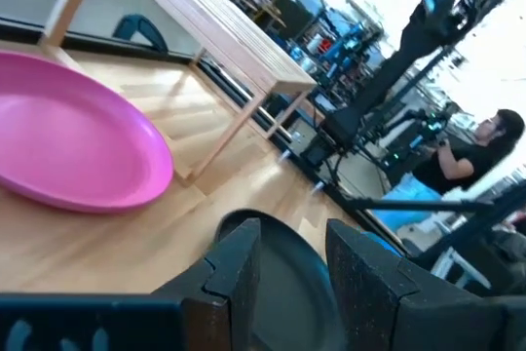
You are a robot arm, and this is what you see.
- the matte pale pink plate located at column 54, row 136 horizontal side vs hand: left
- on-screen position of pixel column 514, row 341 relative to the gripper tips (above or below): below
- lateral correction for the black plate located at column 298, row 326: right
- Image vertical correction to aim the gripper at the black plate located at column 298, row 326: down
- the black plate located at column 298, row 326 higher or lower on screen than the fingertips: lower
